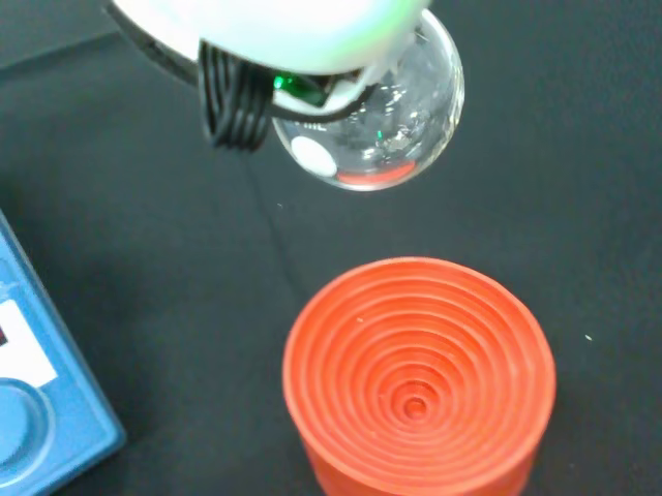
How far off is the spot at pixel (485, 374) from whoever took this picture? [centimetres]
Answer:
~24.6 centimetres
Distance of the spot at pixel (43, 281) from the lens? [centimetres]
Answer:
~33.9 centimetres
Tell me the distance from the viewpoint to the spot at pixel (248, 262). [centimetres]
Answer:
~33.7 centimetres
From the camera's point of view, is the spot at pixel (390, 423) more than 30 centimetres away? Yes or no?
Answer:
no
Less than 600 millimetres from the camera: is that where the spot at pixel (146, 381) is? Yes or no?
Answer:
yes
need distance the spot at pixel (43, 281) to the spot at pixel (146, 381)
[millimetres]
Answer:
~92 millimetres
